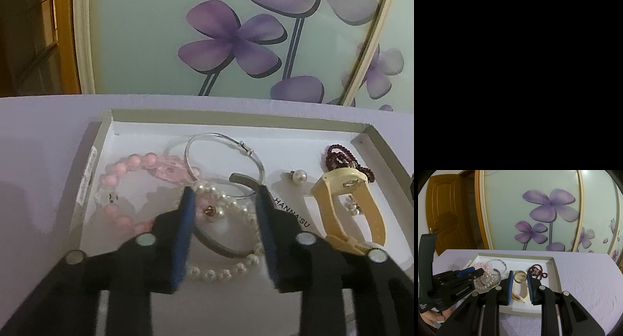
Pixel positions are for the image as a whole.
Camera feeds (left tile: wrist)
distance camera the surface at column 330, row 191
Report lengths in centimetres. Approximately 18.4 centimetres.
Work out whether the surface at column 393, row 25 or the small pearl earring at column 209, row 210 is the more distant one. Probably the surface at column 393, row 25.
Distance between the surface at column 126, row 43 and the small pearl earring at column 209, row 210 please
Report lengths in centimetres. Just about 51.7 centimetres.
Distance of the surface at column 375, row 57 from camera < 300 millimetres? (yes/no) no
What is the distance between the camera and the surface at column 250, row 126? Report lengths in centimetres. That's 23.4 centimetres.
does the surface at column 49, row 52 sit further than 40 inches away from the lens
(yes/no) yes
